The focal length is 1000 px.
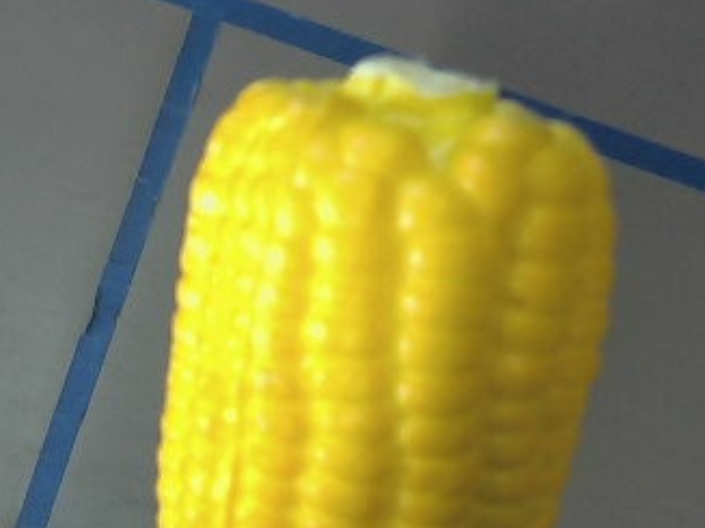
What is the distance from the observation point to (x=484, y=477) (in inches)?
4.05

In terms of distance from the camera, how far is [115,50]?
326mm

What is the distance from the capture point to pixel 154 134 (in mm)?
329

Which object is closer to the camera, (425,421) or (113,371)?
(425,421)

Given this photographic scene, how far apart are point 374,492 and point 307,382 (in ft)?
0.042

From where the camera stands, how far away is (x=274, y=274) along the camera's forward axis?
98mm

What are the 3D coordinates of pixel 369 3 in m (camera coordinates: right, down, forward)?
(0.005, -0.085, 0.333)

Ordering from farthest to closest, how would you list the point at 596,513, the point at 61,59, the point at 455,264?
1. the point at 596,513
2. the point at 61,59
3. the point at 455,264

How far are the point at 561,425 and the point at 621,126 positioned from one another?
0.253m

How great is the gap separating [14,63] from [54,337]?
0.092 metres

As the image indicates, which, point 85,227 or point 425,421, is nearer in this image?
point 425,421

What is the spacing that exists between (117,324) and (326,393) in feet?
0.804

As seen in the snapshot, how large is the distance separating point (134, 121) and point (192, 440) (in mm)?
234

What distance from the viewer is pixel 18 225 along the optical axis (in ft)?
1.069

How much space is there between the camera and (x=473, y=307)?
96mm

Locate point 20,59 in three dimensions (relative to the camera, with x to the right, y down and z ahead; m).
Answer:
(-0.110, -0.068, 0.323)

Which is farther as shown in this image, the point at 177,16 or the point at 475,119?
the point at 177,16

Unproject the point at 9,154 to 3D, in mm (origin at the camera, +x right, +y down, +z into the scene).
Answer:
(-114, -37, 324)

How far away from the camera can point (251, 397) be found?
101 mm

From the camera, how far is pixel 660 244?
1.133ft

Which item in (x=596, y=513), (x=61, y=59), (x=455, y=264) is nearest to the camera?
(x=455, y=264)

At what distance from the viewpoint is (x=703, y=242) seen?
347 mm

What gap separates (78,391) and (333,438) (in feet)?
0.822
